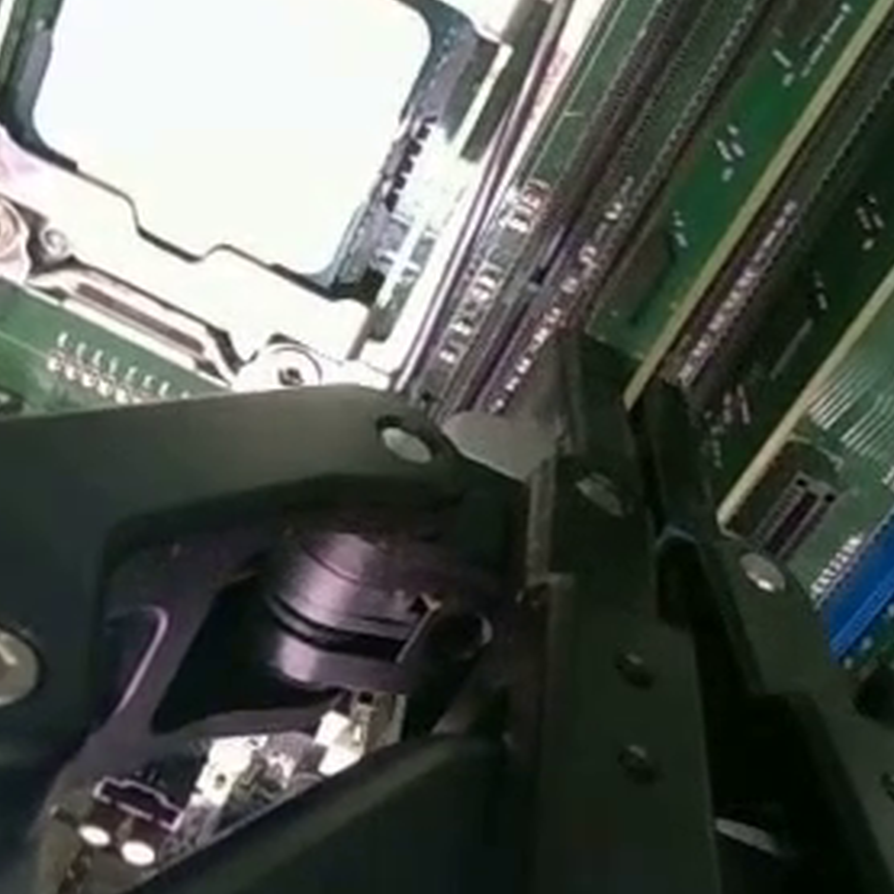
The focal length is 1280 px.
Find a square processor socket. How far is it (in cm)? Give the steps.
Location: (246, 120)
Endpoints: (63, 7), (382, 167)
Span in the image = √((382 − 63)² + (167 − 7)²) = 357 px
True span ≈ 4.4 cm
Distance from the camera = focal length × true span / span in the image = 1280 × 4.4 / 357 = 15.8 cm
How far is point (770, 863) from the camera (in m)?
0.092
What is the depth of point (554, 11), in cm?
15.7
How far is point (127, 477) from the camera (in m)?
0.091
